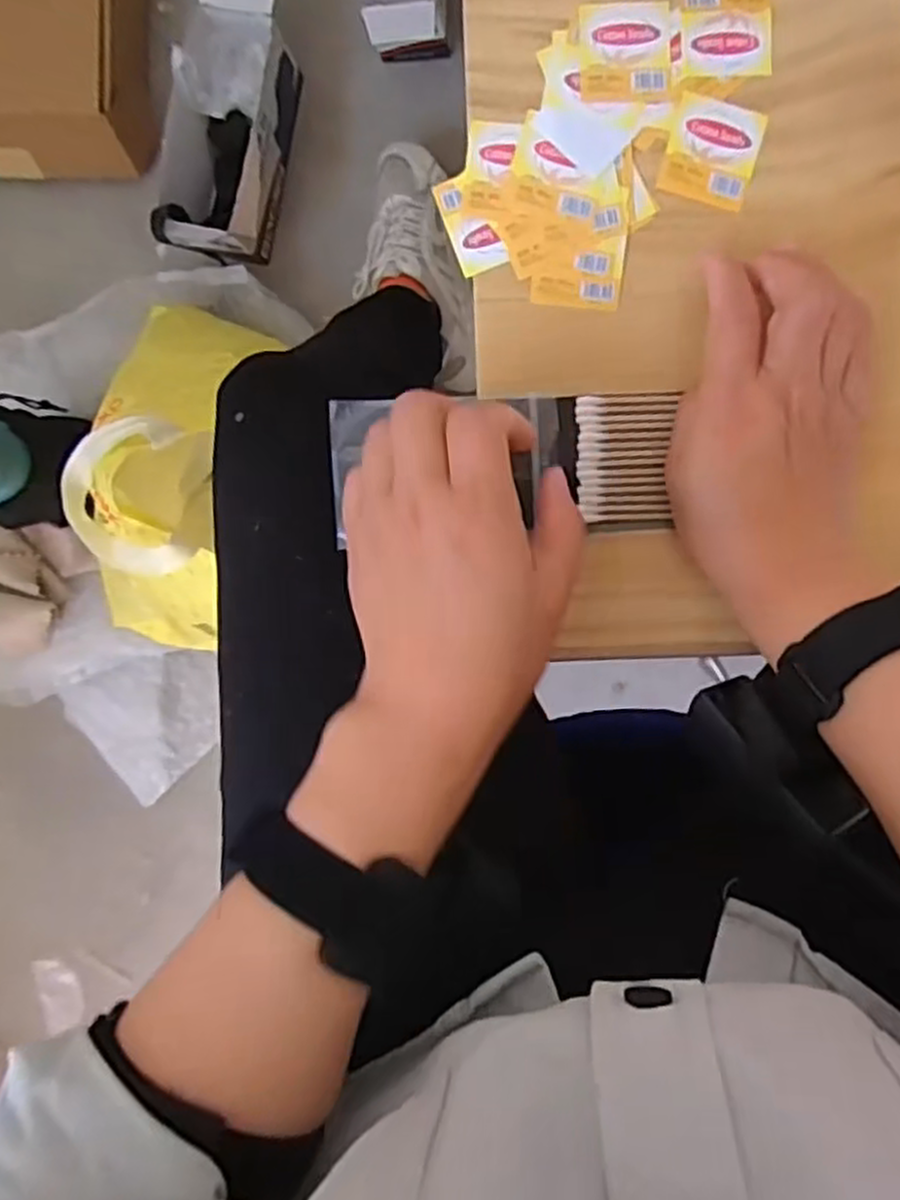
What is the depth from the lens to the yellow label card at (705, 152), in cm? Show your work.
Edges: (724, 101), (696, 203)
Real size across the view: about 4.6 cm
Size in the image = sqrt((724 - 696)^2 + (203 - 101)^2) = 106 px
Focal length: about 780 px
Depth = focal length * real size / size in the image = 780 * 4.6 / 106 = 33.8 cm
